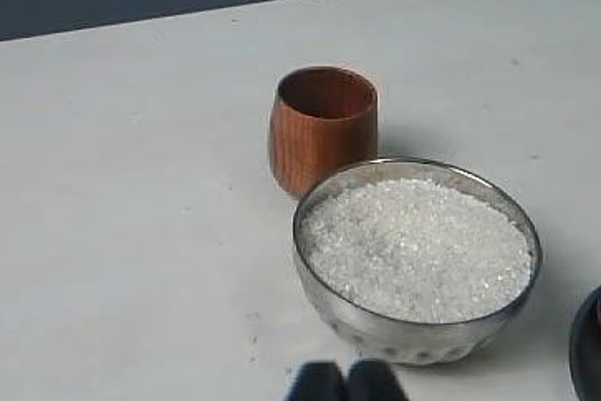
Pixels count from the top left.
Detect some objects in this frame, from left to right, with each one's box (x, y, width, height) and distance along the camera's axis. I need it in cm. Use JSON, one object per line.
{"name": "brown wooden cup", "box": [268, 66, 109, 131], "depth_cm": 51.2}
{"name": "metal bowl", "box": [293, 159, 250, 207], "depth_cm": 41.9}

